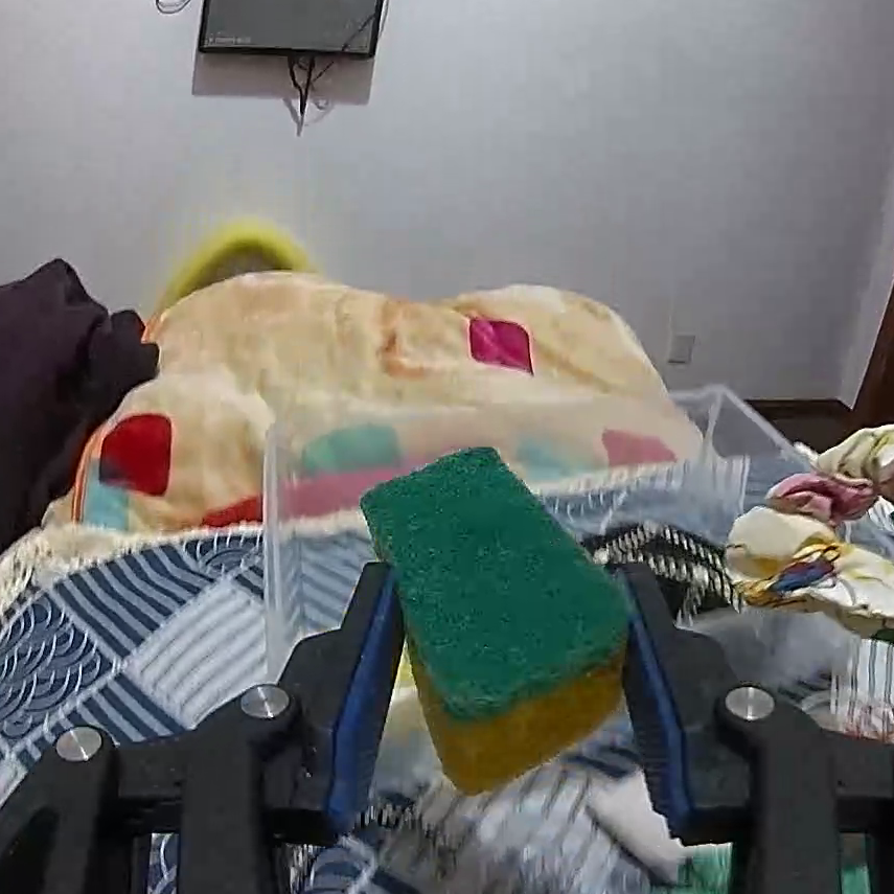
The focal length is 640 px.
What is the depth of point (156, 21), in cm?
107.0
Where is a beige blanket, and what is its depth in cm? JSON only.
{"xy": [354, 373], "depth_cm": 72.0}
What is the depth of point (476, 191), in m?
1.538
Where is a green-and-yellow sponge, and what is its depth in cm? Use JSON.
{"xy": [511, 619], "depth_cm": 10.4}
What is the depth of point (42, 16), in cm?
94.3
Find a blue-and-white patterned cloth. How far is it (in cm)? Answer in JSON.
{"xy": [140, 642], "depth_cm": 25.5}
